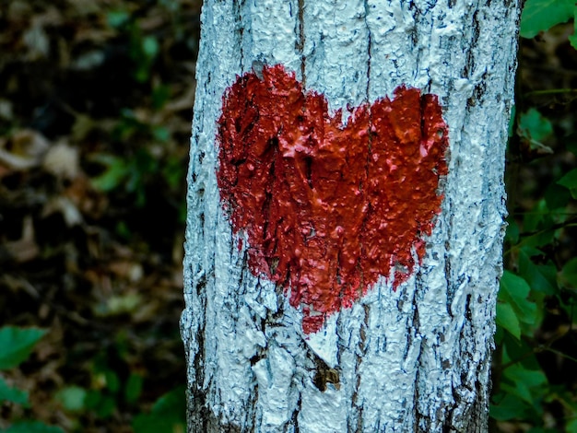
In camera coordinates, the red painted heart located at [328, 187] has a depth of 0.621 meters.
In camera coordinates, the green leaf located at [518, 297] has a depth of 0.761 meters.
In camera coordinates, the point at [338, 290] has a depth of 0.638 meters.
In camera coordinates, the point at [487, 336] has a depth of 0.678 meters.
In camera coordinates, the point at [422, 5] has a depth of 0.593 meters.
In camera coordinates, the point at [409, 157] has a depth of 0.618 meters.
